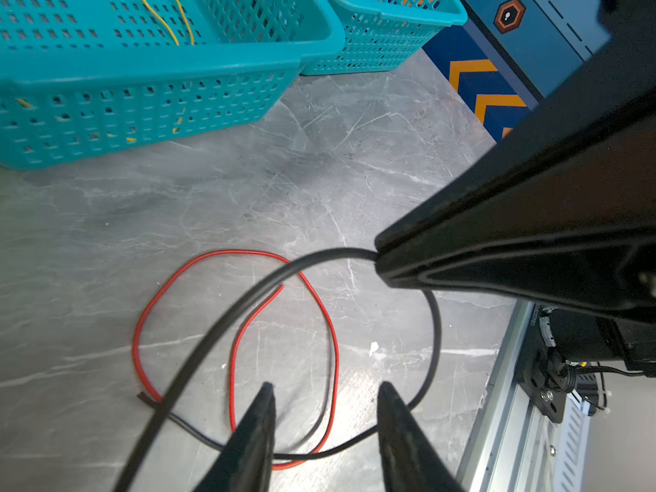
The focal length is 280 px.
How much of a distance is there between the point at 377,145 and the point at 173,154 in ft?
0.757

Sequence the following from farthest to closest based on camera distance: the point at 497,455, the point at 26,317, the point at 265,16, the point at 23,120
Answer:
the point at 497,455, the point at 265,16, the point at 26,317, the point at 23,120

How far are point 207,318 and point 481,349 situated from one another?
0.283 m

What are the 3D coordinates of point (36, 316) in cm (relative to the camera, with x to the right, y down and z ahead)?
(-16.6, 3.8, 15.8)

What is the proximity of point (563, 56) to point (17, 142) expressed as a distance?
0.668 metres

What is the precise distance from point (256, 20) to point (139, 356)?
0.897 feet

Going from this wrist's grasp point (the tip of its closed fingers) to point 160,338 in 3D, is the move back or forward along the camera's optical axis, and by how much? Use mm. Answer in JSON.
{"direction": "forward", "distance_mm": 84}

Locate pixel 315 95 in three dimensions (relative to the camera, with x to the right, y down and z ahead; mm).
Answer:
(-15, -169, 328)

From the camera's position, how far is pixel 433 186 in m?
0.371

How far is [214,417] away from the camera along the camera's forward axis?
7.04 inches

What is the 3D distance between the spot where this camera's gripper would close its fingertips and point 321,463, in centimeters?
13.8

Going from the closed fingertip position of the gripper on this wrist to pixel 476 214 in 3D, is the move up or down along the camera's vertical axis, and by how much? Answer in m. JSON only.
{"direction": "up", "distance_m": 0.057}

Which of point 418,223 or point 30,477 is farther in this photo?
point 30,477

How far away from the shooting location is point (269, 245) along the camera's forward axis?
235 millimetres

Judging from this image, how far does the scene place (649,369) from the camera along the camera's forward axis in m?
0.273

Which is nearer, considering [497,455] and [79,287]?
[79,287]

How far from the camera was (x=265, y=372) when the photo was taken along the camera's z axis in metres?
0.201

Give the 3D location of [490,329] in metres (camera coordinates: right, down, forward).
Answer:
(0.189, 0.091, 0.322)

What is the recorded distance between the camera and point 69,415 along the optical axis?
15.1 cm

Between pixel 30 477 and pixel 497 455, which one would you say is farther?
pixel 497 455

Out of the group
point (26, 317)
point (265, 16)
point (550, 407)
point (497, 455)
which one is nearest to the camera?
point (26, 317)

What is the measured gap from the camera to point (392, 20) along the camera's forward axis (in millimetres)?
288

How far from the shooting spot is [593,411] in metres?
0.356

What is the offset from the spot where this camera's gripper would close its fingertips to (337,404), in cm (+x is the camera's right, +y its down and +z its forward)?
(0.7, 6.6, 12.0)

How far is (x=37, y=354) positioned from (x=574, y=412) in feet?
1.690

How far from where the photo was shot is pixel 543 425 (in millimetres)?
308

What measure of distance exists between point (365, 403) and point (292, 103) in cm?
29.0
